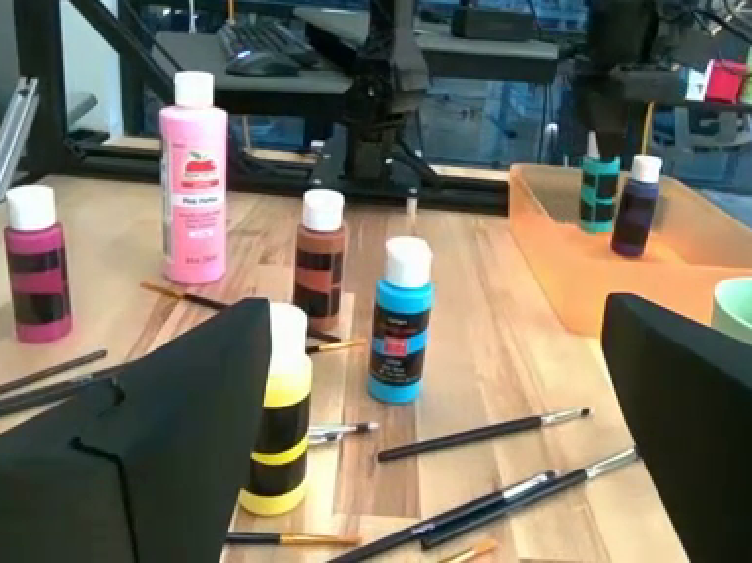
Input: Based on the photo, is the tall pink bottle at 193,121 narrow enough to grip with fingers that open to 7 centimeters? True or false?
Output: true
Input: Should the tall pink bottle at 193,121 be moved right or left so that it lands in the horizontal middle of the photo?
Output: right
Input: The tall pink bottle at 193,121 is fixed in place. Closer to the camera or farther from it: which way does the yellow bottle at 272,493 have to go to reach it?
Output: farther
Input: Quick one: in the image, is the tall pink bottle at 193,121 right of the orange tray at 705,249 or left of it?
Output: left
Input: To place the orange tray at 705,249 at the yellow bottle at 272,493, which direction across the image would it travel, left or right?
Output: left
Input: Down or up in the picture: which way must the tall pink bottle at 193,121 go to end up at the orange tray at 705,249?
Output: down
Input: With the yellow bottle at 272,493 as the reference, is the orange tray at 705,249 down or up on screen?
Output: up
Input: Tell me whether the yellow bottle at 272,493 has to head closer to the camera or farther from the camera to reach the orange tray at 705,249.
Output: farther
